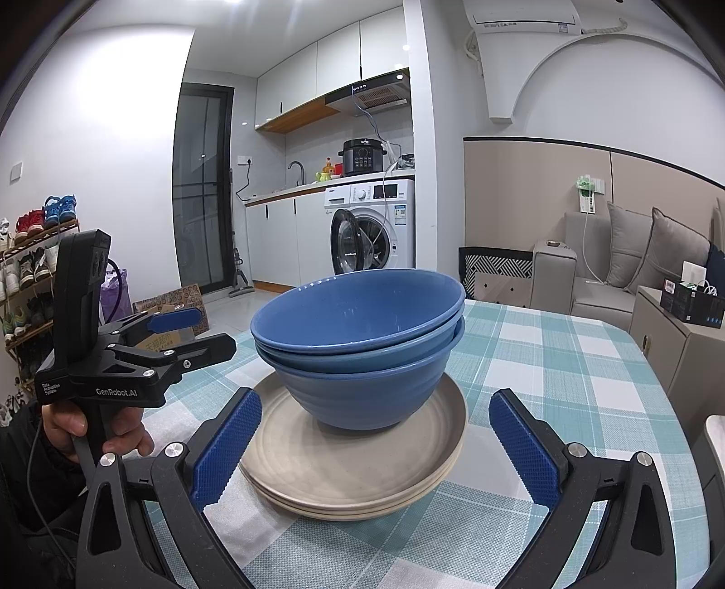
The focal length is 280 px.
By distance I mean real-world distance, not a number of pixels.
[request] What is the Euclidean distance between point 340,306 and point 457,138? Tell me briefly.
[reply] Looks like 1.748 meters.
[request] Estimate the real-world distance between point 476,418 and point 178,509. Tell me briefly.
[reply] Looks like 0.264 meters.
[request] How far is point 178,509 from where the picture was taken? Answer in a sentence.
[reply] Its depth is about 0.041 meters.
